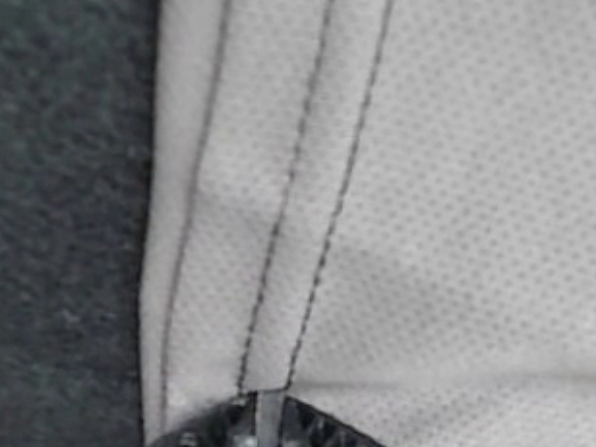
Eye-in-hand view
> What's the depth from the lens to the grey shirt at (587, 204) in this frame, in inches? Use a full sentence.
Seen from the camera, the grey shirt at (587, 204) lies at a depth of 5.1 in.
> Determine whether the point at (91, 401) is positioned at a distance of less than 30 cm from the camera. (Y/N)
Y.
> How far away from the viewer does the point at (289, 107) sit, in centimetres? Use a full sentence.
Seen from the camera, the point at (289, 107) lies at a depth of 12.1 cm.
